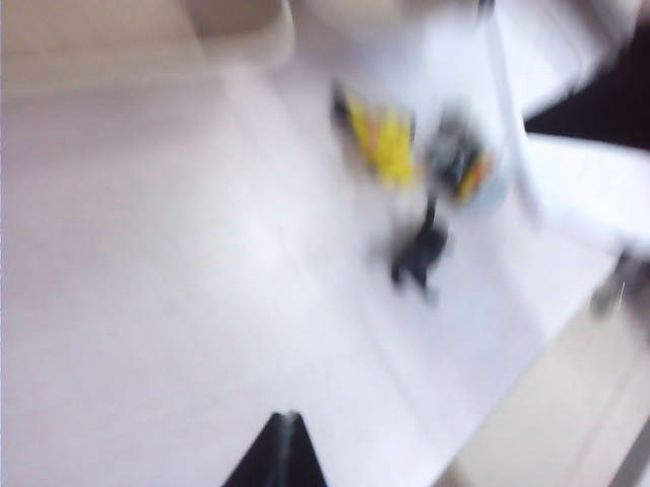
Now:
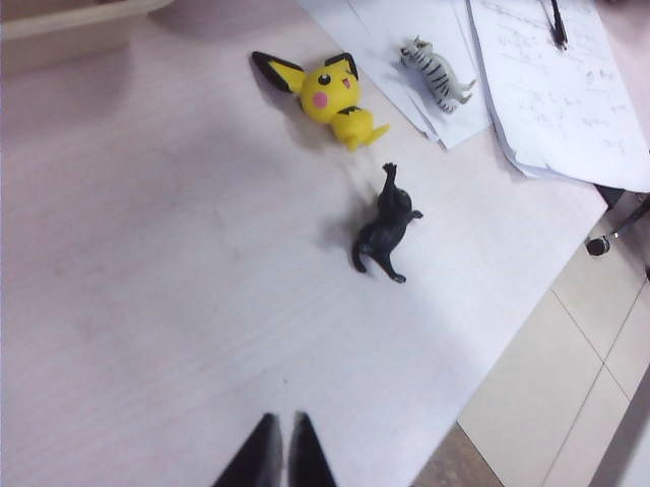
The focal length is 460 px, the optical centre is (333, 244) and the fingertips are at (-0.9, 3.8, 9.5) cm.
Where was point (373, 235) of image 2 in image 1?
[413, 253]
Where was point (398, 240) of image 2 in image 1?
[435, 261]
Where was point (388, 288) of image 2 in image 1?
[421, 304]
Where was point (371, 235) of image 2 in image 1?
[411, 253]
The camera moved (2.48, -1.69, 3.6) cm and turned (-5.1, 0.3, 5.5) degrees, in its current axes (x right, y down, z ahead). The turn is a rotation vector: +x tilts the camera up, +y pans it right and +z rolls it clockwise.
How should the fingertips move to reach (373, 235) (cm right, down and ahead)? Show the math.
In image 1: (413, 253)
Lens distortion: small
Corrected for the turn = (413, 253) rotated by (5.1, -0.3, -5.5) degrees = (409, 204)
Shift in x = 409 - 373 = 36 px
Pixels from centre = 409 - 333 = 76 px
Depth = (focal length * move right - pixels from centre * move ahead) / shift = (460 * 2.48 - 76 * 3.6) / 36 = (1140.8 - 273.6) / 36 = 867.2 / 36 = 24.1 cm
Right of the camera = (x - centre x) * depth / focal length = (373 - 333) * 24.1 / 460 = 2.1 cm
Down from the camera = (y - centre y) * depth / focal length = (235 - 244) * 24.1 / 460 = -0.5 cm
Offset = (right, down, depth) - fingertips = (2.1, -0.5, 24.1) - (-0.9, 3.8, 9.5) = (3.0, -4.3, 14.6) cm
Between the fingers? no
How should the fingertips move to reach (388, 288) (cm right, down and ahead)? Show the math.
In image 1: (421, 304)
Lens distortion: small
Corrected for the turn = (421, 304) rotated by (5.1, -0.3, -5.5) degrees = (421, 254)
Shift in y = 254 - 288 = -34 px
Pixels from centre = 254 - 244 = 10 px
Depth = (focal length * move down - pixels from centre * move ahead) / shift = (460 * (-1.69) - 10 * 3.6) / (-34) = (-777.4 - 36) / (-34) = -813.4 / (-34) = 23.9 cm
Right of the camera = (x - centre x) * depth / focal length = (388 - 333) * 23.9 / 460 = 2.9 cm
Down from the camera = (y - centre y) * depth / focal length = (288 - 244) * 23.9 / 460 = 2.3 cm
Offset = (right, down, depth) - fingertips = (2.9, 2.3, 23.9) - (-0.9, 3.8, 9.5) = (3.8, -1.5, 14.4) cm
Between the fingers? no
